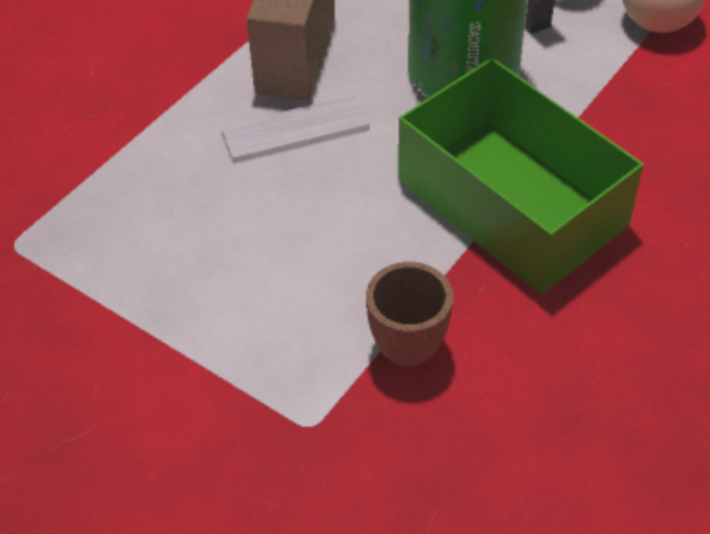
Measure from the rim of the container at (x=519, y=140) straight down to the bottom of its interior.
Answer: 51 millimeters
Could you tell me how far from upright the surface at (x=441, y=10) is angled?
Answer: 0°
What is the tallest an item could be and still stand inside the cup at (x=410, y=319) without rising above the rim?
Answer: 40 millimeters
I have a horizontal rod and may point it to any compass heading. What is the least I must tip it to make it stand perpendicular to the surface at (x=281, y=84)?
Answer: 0°
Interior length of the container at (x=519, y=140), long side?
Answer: 117 millimeters
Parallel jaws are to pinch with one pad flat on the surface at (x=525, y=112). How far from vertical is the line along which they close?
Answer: 90°
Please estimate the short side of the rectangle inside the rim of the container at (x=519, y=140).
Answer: 74 millimeters
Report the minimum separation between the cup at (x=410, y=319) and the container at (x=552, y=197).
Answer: 57 millimeters
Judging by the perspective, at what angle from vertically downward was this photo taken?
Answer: 39°
